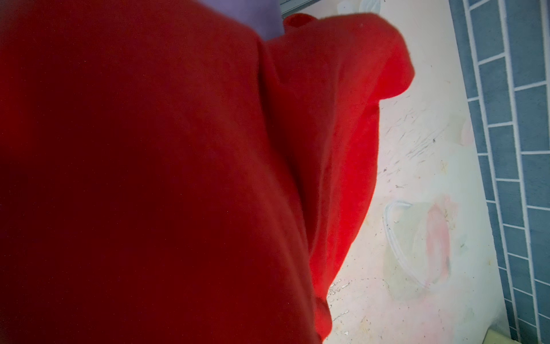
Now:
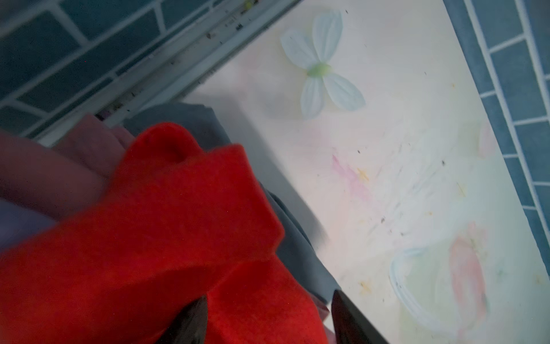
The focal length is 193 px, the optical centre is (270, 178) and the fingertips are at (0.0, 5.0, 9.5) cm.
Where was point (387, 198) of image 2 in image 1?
[391, 154]
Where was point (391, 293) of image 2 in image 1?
[382, 231]
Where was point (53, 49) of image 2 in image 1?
out of view
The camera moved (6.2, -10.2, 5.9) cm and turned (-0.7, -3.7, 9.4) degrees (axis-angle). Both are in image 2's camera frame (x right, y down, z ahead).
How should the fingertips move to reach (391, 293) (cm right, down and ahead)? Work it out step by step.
Same point in image 1: (382, 231)
Lens distortion: small
Without the rotation = (382, 231) rotated by (0.7, 3.7, -9.4) degrees = (406, 210)
Parallax in y = 210 − 293 = -83 px
Pixels from centre = 210 − 178 = 32 px
Depth = (focal length × move down − pixels from centre × move ahead) ÷ parallax = (193 × (-10.2) − 32 × 5.9) ÷ (-83) = (-1968.6 − 188.8) ÷ (-83) = -2157.4 ÷ (-83) = 26.0 cm
Right of the camera ≈ 16.4 cm
Down from the camera ≈ 14.6 cm
Offset = (right, down, depth) − fingertips = (16.4, 14.6, 26.0) − (0.0, 5.0, 9.5) = (16.4, 9.6, 16.5) cm
Between the fingers? no
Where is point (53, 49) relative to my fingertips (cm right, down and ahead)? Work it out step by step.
Same point in image 1: out of view, so can't triangulate
Depth ≈ 13.2 cm
Right of the camera ≈ -14.9 cm
Down from the camera ≈ -8.3 cm
Offset = (right, down, depth) − fingertips = (-14.9, -8.3, 13.2) − (0.0, 5.0, 9.5) = (-14.9, -13.3, 3.7) cm
Between the fingers? no
